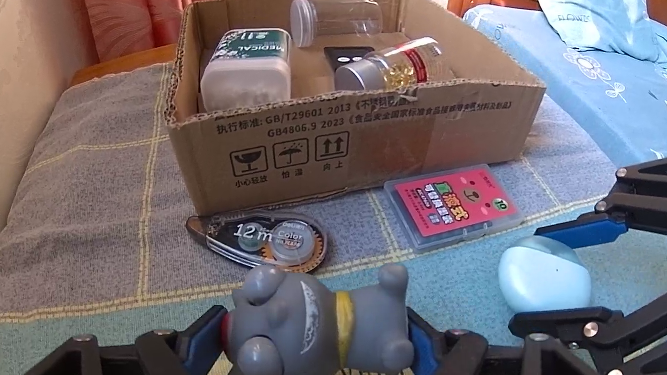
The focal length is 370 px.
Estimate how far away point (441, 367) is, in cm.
8.0
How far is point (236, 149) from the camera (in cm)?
19.4
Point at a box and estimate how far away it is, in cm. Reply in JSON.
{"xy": [321, 143], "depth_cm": 20.7}
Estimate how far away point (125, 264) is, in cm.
21.5
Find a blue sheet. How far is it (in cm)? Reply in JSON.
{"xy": [600, 93], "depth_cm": 60.9}
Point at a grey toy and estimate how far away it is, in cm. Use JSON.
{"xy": [290, 331], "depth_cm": 11.5}
